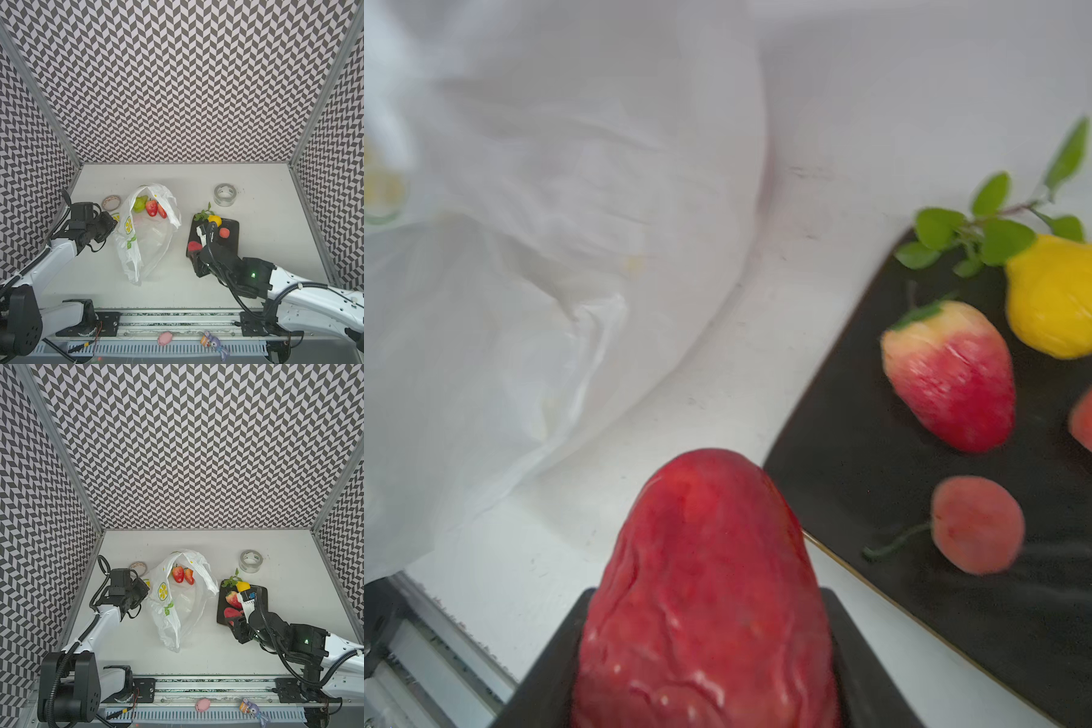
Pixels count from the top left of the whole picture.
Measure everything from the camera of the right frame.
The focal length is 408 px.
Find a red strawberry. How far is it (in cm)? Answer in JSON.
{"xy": [705, 585], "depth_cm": 7.1}
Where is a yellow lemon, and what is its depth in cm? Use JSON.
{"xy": [1077, 296], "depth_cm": 19.2}
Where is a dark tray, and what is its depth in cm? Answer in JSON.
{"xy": [1020, 630], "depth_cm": 19.1}
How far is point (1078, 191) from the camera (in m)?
0.258
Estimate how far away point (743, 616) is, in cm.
6.8
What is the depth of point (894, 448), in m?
0.231
